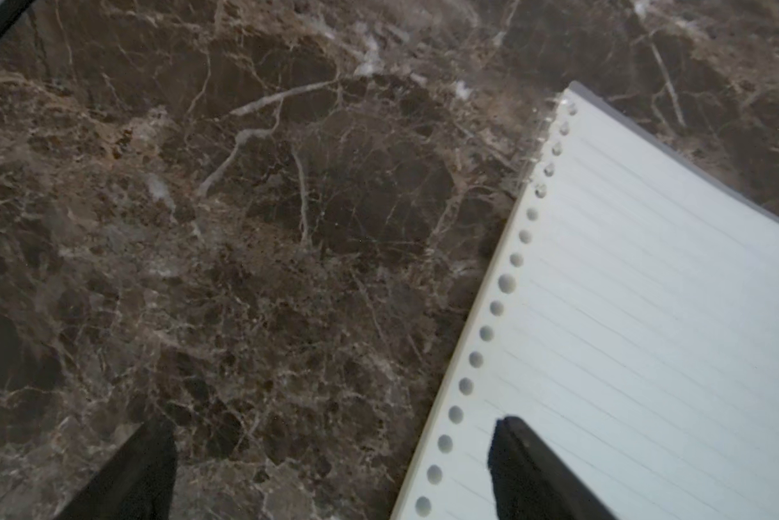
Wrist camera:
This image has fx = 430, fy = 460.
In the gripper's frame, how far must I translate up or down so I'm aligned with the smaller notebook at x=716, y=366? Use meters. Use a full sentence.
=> The up/down move of the end effector in its own frame that lines it up with the smaller notebook at x=716, y=366 is 0.044 meters down.
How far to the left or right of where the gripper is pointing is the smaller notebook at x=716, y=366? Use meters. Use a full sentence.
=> The left/right gap between the gripper fingers and the smaller notebook at x=716, y=366 measures 0.153 meters to the right.
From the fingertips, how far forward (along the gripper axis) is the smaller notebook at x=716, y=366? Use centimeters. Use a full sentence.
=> In the pointing direction, the distance still to close between the jaws and the smaller notebook at x=716, y=366 is 6.1 centimeters.
